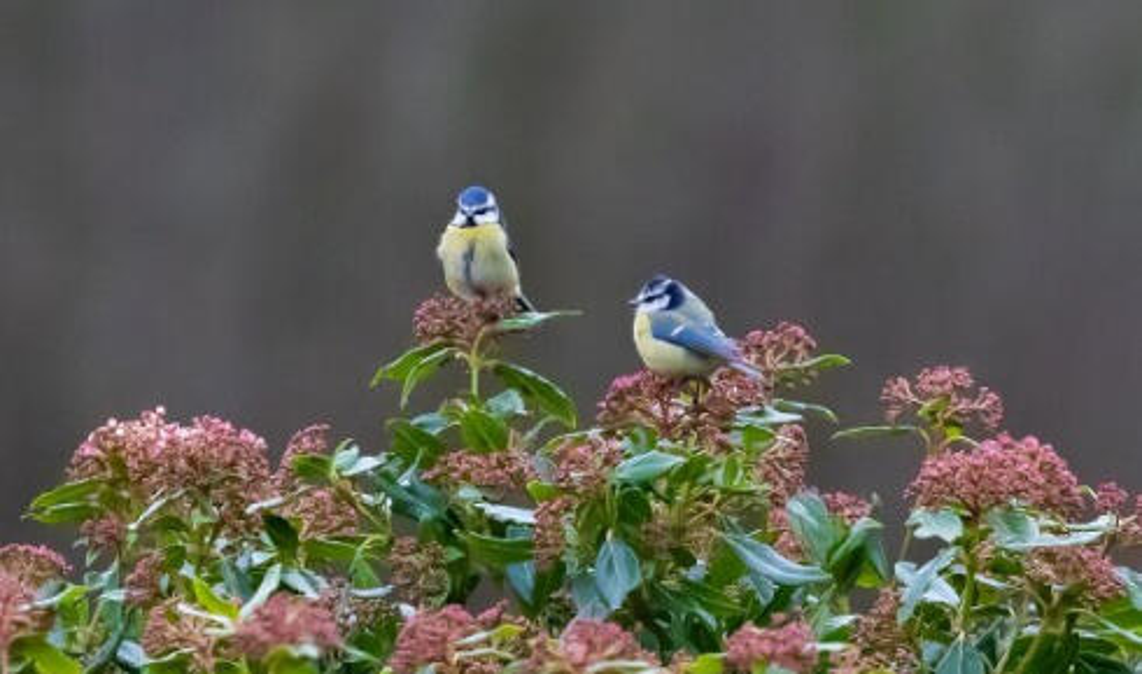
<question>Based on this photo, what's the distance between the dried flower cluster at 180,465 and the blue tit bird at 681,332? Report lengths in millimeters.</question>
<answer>The distance is about 511 millimeters.</answer>
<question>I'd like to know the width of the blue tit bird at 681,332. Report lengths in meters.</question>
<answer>0.064 meters wide.</answer>
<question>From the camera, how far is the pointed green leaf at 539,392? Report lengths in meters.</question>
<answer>2.203 meters.</answer>
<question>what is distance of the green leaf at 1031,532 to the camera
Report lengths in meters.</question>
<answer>That's 1.928 meters.</answer>
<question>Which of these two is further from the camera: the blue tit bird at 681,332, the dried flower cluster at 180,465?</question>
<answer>the blue tit bird</answer>
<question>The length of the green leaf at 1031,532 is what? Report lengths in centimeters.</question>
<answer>Probably 7.0 centimeters.</answer>
